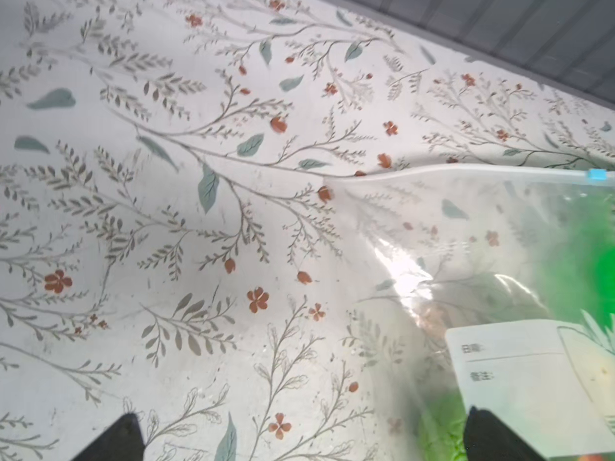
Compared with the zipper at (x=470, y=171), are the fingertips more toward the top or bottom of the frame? bottom
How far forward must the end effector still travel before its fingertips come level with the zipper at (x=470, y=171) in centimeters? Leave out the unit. 27.6
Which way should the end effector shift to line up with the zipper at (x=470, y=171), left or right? right
